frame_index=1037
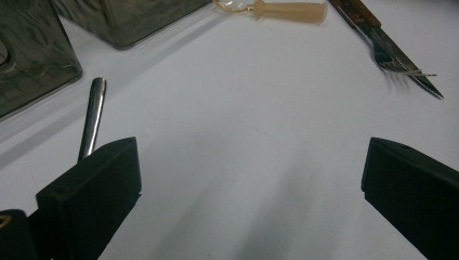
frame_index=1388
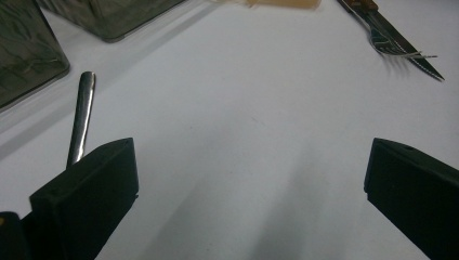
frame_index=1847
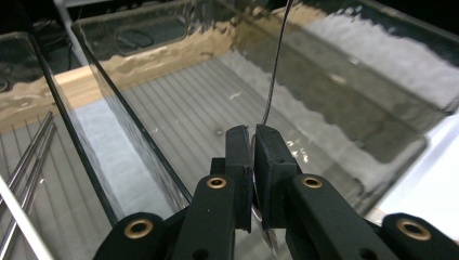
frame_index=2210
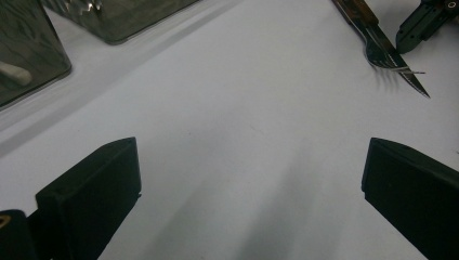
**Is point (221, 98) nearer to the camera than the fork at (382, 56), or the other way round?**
point (221, 98)

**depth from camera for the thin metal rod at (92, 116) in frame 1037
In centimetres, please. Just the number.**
15.8

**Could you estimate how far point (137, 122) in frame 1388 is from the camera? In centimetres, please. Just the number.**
15.1

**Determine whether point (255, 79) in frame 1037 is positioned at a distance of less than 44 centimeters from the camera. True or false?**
True.

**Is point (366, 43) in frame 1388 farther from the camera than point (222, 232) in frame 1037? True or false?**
True.

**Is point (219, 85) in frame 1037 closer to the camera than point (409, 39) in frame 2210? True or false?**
True.

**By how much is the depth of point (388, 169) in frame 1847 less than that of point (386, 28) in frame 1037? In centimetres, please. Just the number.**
8.9

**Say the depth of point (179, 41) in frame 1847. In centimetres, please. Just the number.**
28.7

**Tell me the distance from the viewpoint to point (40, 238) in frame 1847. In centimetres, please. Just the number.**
15.5

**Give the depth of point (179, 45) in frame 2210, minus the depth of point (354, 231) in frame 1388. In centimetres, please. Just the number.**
8.2

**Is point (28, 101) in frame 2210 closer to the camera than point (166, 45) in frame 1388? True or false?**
True.

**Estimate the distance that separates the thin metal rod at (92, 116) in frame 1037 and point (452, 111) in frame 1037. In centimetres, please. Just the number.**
28.6

